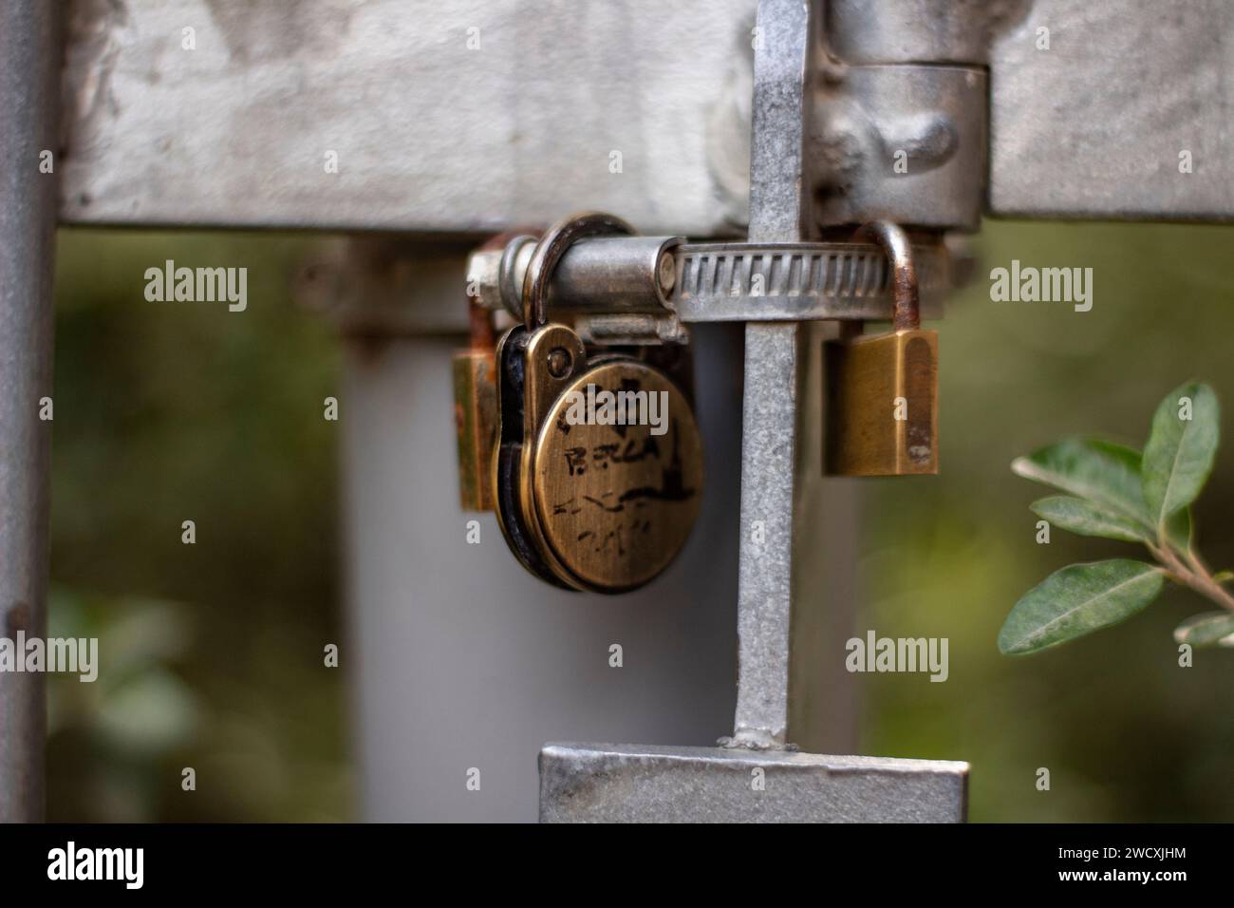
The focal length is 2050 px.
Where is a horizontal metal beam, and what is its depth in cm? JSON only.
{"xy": [743, 788], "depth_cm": 32.5}
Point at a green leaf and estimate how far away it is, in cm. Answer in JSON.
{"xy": [1078, 603], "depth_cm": 34.0}
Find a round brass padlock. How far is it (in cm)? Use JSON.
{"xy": [588, 447], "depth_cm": 35.0}
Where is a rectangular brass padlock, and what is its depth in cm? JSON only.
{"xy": [885, 385], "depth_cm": 33.8}
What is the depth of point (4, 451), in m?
0.356
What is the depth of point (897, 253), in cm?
34.2
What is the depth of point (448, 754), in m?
0.392
